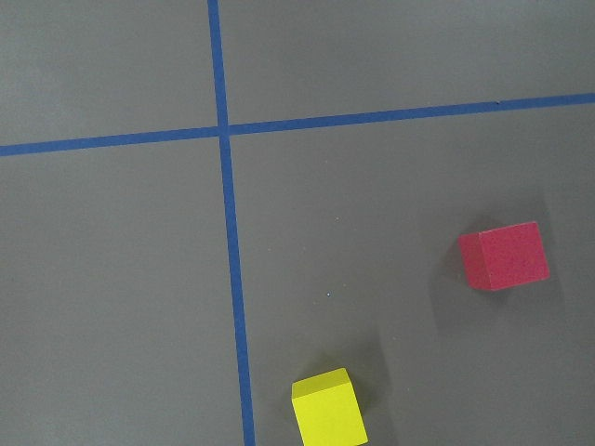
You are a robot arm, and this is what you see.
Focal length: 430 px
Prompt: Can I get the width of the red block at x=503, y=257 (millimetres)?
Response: ~66 millimetres

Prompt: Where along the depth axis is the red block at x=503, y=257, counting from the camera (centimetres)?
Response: ~35.9 centimetres

